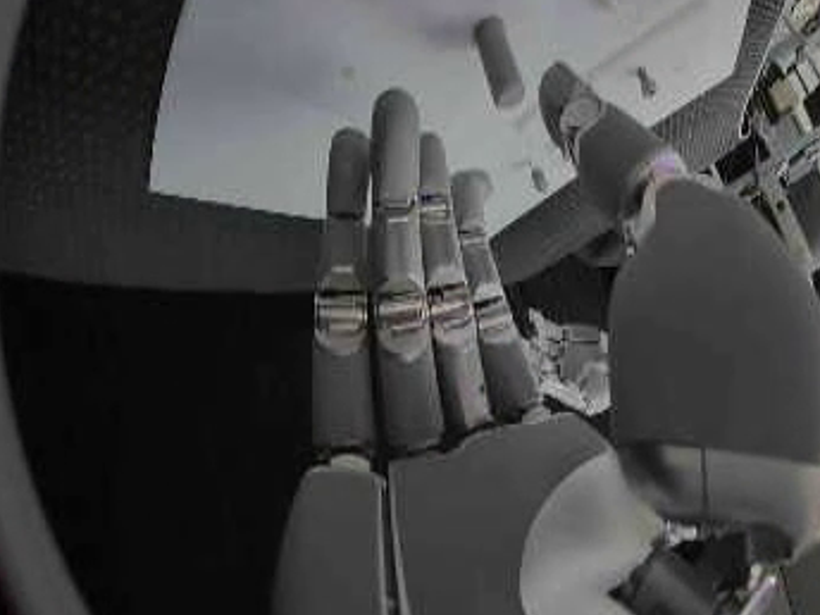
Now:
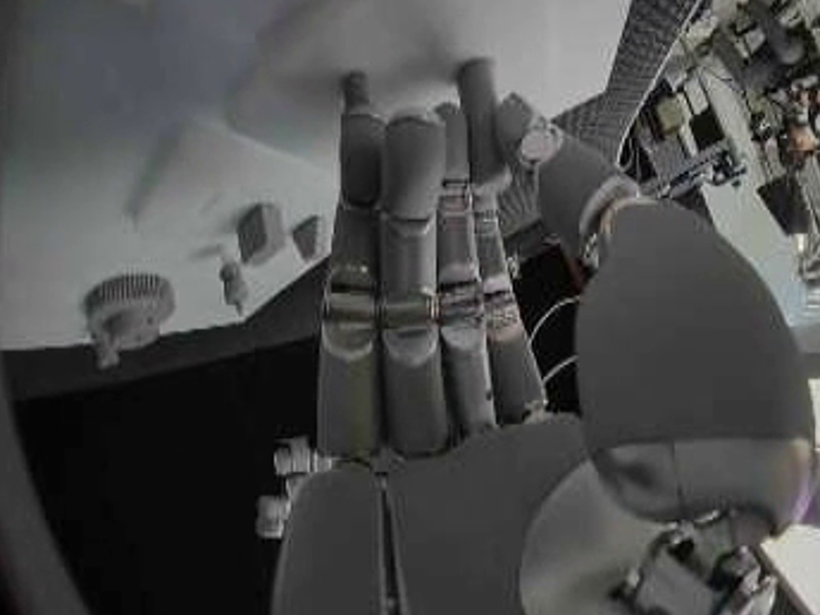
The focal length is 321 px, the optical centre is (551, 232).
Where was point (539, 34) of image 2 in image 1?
[704, 47]
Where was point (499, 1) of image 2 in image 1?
[692, 35]
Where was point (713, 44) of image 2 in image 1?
out of view
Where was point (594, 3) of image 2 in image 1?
[728, 29]
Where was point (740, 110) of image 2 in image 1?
out of view
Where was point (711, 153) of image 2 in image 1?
out of view
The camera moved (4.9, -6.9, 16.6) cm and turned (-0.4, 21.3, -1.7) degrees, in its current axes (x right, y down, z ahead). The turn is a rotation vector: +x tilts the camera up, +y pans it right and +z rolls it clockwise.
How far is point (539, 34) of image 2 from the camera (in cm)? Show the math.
Same point in image 1: (704, 47)
Lens distortion: too large to triangulate
Depth: about 13.8 cm
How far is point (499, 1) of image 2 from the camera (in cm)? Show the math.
Same point in image 1: (692, 35)
Lens distortion: too large to triangulate
Depth: about 10.7 cm
